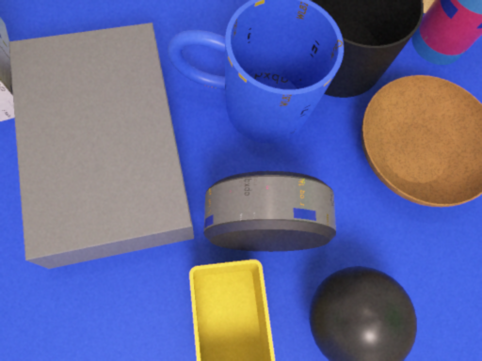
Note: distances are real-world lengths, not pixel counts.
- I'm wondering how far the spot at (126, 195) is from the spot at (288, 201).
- Approx. 0.107 m.
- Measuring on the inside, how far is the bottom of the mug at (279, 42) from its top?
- Approx. 0.084 m.
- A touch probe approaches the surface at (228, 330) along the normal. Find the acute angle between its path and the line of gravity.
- Approx. 0 degrees.
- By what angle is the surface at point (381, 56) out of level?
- Approx. 89 degrees.
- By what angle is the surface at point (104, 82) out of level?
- Approx. 0 degrees.
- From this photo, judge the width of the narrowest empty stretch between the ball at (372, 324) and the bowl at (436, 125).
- Approx. 0.061 m.
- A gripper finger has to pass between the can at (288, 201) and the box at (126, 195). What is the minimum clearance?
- Approx. 0.007 m.
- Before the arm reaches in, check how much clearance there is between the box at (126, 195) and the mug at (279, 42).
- Approx. 0.007 m.
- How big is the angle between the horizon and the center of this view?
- Approx. 71 degrees.
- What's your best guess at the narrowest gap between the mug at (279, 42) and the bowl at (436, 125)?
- Approx. 0.038 m.
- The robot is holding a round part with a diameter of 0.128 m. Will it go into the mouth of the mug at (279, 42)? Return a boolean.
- False
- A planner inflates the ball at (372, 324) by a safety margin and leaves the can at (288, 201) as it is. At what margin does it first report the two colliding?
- Approx. 0.018 m.
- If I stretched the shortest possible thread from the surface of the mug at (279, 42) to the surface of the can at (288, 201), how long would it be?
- Approx. 0.049 m.
